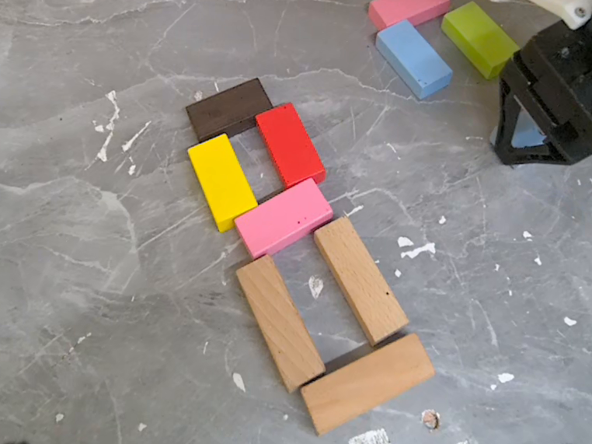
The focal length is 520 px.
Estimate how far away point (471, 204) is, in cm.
35.5
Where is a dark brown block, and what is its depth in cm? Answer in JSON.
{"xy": [220, 114], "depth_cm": 38.3}
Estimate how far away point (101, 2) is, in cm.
46.0
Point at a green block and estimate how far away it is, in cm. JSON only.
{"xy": [478, 36], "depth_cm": 40.3}
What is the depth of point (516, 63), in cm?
30.4
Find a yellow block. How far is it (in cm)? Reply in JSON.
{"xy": [214, 160], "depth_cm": 36.4}
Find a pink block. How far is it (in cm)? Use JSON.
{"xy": [297, 208], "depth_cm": 34.2}
